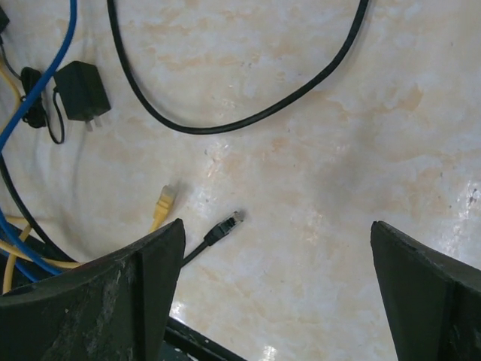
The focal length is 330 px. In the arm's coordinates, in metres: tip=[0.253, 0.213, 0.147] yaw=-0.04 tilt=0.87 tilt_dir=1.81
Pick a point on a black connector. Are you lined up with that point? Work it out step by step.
Black connector: at (78, 80)
Where the gripper would land if lowered straight down: (327, 200)
Offset right in the picture ≈ -0.238 m
Offset up in the picture ≈ 0.110 m
Picture right, in the arm's axes = (cos(yaw), sin(yaw)) = (cos(-0.04), sin(-0.04)) = (0.999, -0.040)
Picture up, in the arm's axes = (-sin(yaw), cos(yaw)) = (0.040, 0.999)
Move = offset right * picture right + offset up * picture up = -0.238 * (0.999, -0.040) + 0.110 * (0.040, 0.999) = (-0.233, 0.119) m
Target = tip + move = (0.253, 0.213) + (-0.233, 0.119) = (0.020, 0.332) m
Distance to move = sqrt((-0.233)^2 + 0.119^2) = 0.262 m
Lined up (within 0.02 m)? 0.262 >= 0.02, so no
